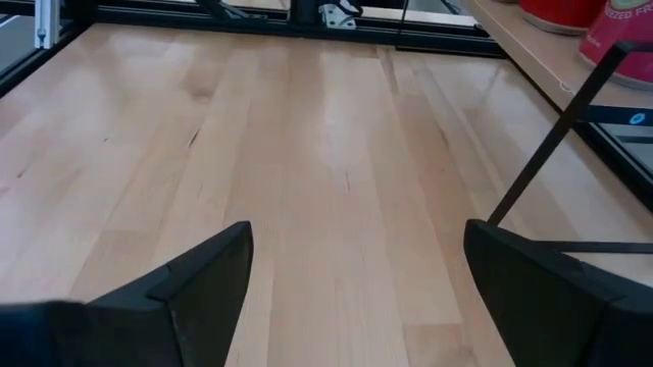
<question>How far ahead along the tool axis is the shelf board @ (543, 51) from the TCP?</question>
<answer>~15.4cm.</answer>
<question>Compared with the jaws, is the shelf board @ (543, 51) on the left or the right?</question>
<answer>Right.</answer>
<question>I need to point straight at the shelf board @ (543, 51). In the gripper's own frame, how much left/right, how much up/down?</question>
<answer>14.1cm right, 6.1cm up.</answer>
